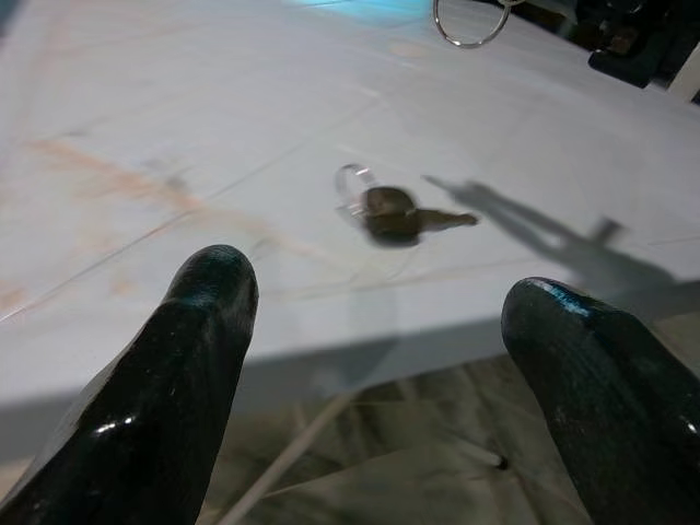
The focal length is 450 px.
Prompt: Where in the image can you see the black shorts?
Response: Can't see any black shorts.

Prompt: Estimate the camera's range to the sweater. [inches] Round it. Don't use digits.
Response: Not in this picture.

Prompt: Looking at this photo, what's the depth of the point at column 657, row 271, in inches? Round it. Don't use digits.
Response: Eleven inches.

Prompt: How far is the point at column 306, row 336 from me, looking through this camera, in inches? Round it. Don't use digits.
Response: Eight inches.

Prompt: What's the distance from my viewpoint to the key, in inches? Round it. Don't use digits.
Response: Nine inches.

